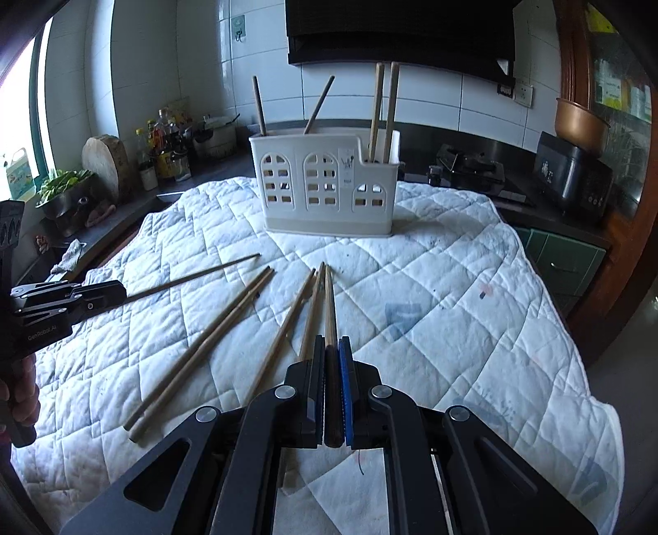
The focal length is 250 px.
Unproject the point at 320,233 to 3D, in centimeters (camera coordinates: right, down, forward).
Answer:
(-1.0, -6.6, 35.5)

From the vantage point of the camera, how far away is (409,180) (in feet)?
1.971

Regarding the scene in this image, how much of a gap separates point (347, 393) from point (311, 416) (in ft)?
0.054

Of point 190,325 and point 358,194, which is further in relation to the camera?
point 358,194

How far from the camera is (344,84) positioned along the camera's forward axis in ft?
2.620

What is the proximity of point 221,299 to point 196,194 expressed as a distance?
1.388ft

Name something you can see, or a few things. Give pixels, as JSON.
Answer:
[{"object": "cutting board", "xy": [103, 160]}]

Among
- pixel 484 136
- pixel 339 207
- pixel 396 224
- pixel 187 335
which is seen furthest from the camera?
pixel 484 136

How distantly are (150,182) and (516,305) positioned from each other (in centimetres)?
108.4

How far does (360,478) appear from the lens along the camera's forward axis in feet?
0.426

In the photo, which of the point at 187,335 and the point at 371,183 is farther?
the point at 371,183

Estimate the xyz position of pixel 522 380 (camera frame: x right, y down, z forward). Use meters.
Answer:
(0.176, 0.091, 0.166)

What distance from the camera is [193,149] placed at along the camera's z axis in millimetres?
820

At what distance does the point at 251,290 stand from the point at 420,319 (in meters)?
0.178

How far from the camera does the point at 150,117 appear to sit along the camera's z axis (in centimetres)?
74.5

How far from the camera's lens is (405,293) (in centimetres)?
26.2

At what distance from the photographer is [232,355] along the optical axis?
20.7 centimetres

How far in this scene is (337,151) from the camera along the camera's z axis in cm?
27.4
